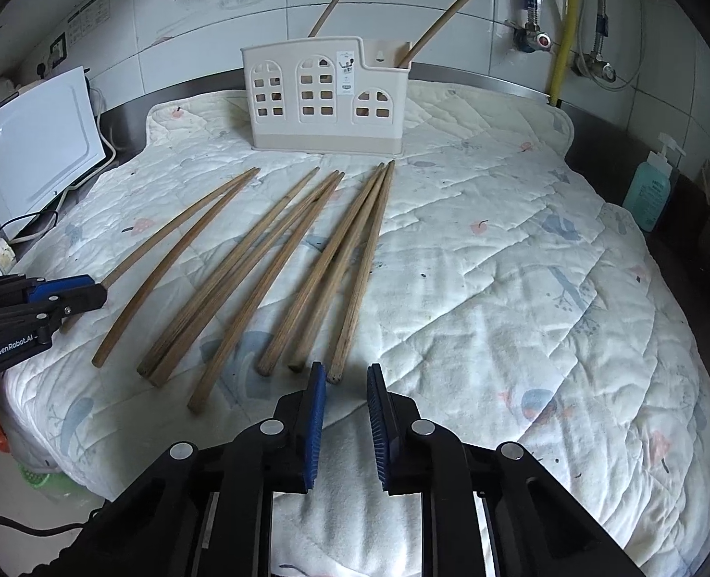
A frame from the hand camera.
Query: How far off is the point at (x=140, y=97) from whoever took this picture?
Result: Approx. 15.7 in
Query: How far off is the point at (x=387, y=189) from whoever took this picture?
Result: Approx. 9.7 in
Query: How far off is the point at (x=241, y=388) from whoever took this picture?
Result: Approx. 4.8 in
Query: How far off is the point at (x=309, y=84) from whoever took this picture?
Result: Approx. 10.5 in
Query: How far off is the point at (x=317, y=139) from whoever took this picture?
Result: Approx. 12.4 in
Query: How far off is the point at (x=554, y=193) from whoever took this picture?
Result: Approx. 11.2 in
